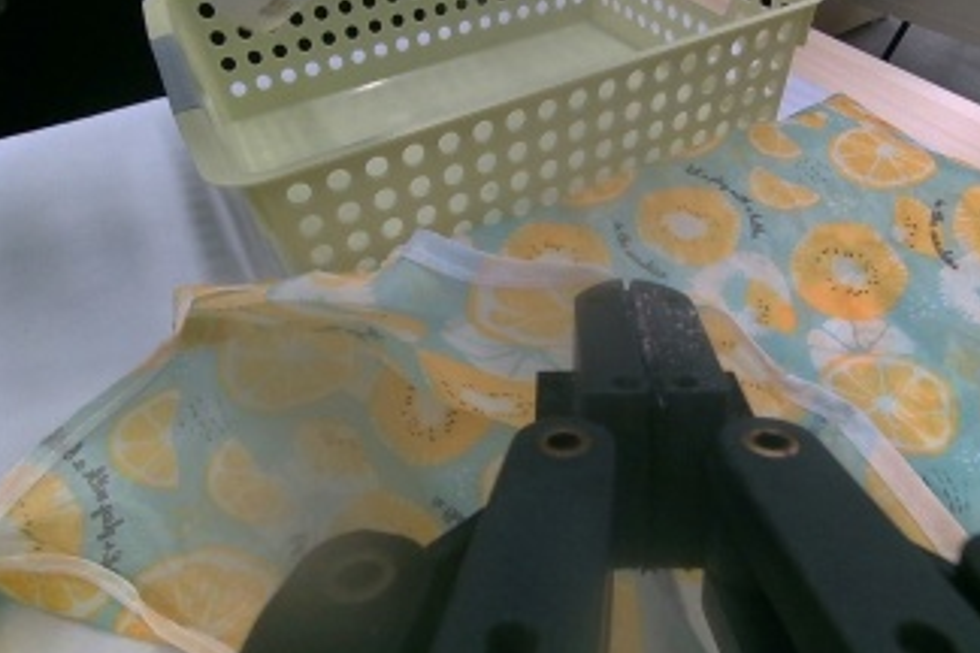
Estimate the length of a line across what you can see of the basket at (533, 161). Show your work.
True size: about 28.0 cm
Edge pixels: (179, 127), (797, 50)
Size in pixels = sqrt((797 - 179)^2 + (127 - 50)^2) = 623 px
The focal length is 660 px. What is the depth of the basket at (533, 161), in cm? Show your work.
Distance = focal length * true size / size in pixels = 660 * 28.0 / 623 = 29.7 cm
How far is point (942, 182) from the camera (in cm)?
29.2
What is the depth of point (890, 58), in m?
1.767
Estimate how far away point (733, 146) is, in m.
0.327
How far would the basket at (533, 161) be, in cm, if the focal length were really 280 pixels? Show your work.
Distance = focal length * true size / size in pixels = 280 * 28.0 / 623 = 12.6 cm
